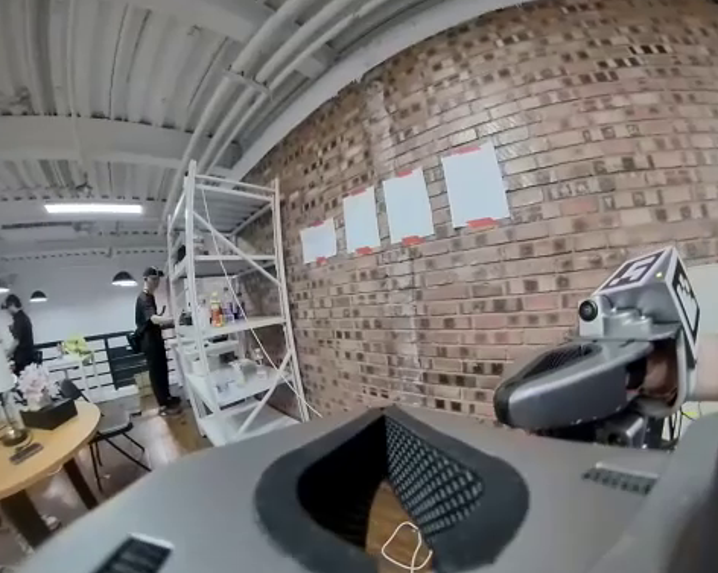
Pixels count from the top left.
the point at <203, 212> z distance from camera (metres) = 1.503
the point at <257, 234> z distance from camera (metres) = 1.833
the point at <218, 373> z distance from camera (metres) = 1.236
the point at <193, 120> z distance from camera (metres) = 1.753
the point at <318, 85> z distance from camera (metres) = 1.272
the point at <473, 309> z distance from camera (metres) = 0.784
